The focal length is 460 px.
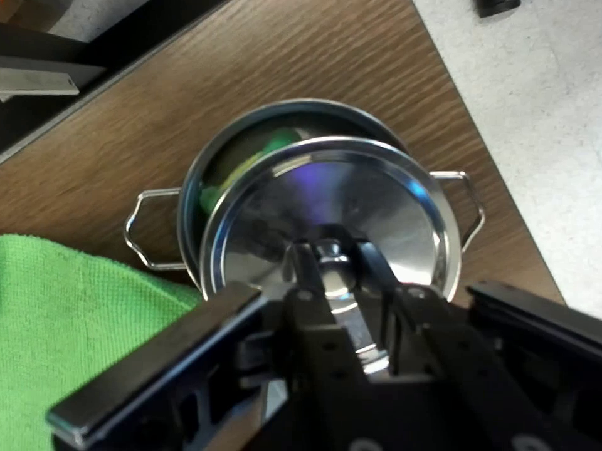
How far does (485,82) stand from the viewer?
2.911ft

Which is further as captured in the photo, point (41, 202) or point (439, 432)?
point (41, 202)

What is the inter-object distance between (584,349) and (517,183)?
0.92 metres

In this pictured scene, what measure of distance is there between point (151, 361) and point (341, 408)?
43mm

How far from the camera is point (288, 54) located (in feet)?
0.66

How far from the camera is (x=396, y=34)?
200 mm

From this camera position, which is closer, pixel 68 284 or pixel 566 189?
pixel 68 284

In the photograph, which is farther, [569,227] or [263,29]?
[569,227]

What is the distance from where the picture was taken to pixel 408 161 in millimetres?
181

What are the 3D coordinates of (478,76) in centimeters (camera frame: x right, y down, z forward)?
(32.6, -27.7, 88.4)

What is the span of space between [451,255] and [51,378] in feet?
0.67

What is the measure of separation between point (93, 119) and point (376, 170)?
128 millimetres

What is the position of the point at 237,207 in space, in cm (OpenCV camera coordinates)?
(-2.5, -0.7, 17.7)

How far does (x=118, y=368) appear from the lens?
0.310 feet

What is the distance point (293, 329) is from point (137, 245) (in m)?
0.13

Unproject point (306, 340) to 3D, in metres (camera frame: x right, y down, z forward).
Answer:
(0.001, 0.025, 0.100)

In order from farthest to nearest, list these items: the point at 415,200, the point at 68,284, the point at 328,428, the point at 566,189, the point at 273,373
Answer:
the point at 566,189 > the point at 68,284 > the point at 415,200 > the point at 273,373 > the point at 328,428

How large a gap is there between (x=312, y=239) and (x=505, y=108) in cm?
84.6

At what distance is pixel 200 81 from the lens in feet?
0.66

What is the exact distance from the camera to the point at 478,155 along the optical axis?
0.706 feet

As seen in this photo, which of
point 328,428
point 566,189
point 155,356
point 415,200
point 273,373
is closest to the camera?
point 328,428

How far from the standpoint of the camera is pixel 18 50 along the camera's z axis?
1.720 ft

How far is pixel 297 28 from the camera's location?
198 mm
